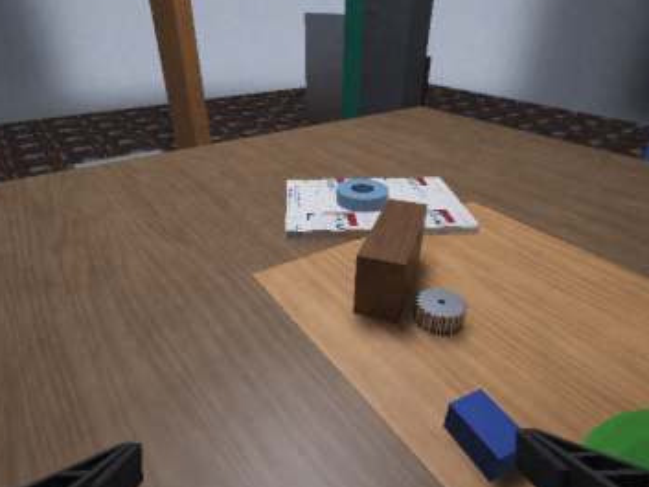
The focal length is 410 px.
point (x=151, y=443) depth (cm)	26.7
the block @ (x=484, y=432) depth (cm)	24.7
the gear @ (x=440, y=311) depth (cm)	35.3
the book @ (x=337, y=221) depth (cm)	52.1
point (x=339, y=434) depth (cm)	27.3
